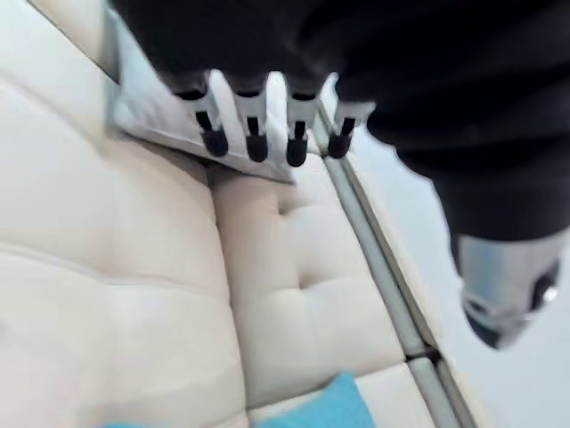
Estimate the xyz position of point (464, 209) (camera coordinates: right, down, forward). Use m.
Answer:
(0.046, -0.004, 0.073)

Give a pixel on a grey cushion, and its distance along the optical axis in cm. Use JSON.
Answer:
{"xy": [156, 111], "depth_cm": 50.4}

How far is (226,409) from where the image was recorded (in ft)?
1.376

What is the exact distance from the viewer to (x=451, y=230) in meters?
0.108

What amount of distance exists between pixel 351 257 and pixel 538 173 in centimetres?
63.9

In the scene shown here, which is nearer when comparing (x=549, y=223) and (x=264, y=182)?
(x=549, y=223)

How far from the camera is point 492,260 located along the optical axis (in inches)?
4.09

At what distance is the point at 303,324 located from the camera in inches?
21.29

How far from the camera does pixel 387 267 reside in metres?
0.706

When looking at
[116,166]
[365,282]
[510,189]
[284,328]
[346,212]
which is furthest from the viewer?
[346,212]

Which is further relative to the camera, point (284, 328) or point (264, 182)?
point (264, 182)

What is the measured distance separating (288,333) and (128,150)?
1.453ft

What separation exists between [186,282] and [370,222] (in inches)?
20.32

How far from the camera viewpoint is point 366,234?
0.756 meters

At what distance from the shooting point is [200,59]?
0.071 meters

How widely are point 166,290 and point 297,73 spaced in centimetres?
41.8

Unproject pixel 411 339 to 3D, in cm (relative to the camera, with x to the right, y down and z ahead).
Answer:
(27.0, 26.2, 60.8)

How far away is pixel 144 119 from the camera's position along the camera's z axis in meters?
0.492
